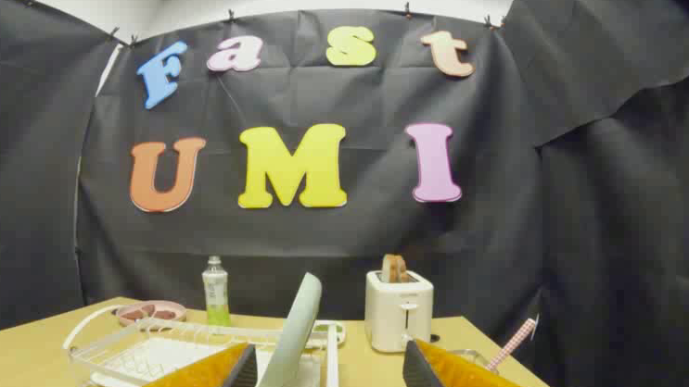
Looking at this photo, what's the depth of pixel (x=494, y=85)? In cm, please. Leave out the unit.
103.7
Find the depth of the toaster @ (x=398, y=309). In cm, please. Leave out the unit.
54.1
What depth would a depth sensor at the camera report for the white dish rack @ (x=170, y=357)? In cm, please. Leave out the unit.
41.2
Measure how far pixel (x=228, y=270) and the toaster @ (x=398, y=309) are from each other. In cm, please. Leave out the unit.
59.1
